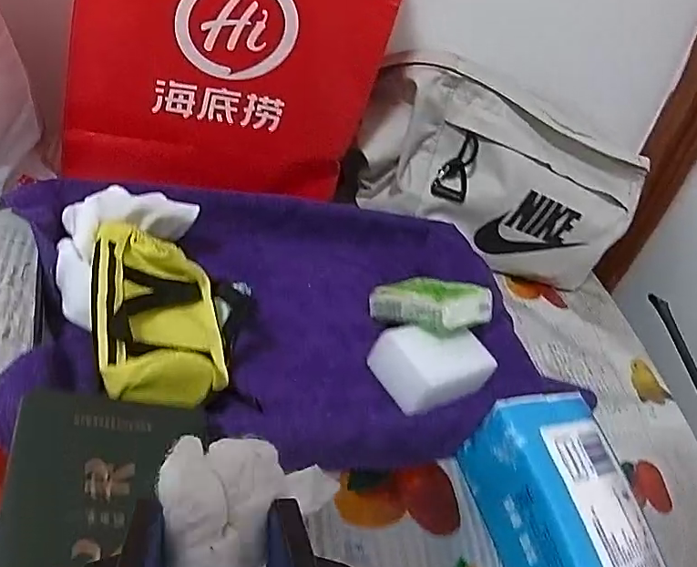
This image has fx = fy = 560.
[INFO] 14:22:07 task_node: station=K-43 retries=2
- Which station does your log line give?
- The log line gives the station as K-43.
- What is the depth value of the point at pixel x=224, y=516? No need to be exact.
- 109 millimetres
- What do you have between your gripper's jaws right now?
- There is some white, crumpled, soft-looking material between my jaws.
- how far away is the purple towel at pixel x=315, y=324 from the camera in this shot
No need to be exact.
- 380 millimetres
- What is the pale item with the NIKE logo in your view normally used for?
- It is a bag, normally used for carrying personal belongings.
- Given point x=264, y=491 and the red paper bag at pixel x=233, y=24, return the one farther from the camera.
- The red paper bag at pixel x=233, y=24
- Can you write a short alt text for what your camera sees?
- Assorted household items and bags sit on and around a purple cloth on a fruit-patterned table cover.
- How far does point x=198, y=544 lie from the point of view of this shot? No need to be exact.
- 103 millimetres
